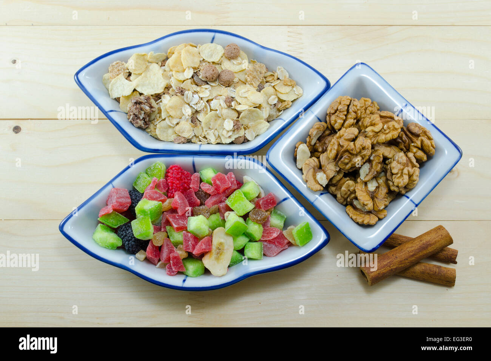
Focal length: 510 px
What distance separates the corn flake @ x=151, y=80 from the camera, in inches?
roughly 15.2 in
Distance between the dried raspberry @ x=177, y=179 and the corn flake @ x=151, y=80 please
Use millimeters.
roughly 82 mm
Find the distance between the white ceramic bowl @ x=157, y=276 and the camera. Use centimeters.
roughly 35.3 cm
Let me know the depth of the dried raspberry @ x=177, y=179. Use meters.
roughly 0.363 m
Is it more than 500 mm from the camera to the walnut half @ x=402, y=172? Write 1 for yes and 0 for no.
0
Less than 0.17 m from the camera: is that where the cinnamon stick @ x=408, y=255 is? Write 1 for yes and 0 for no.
0
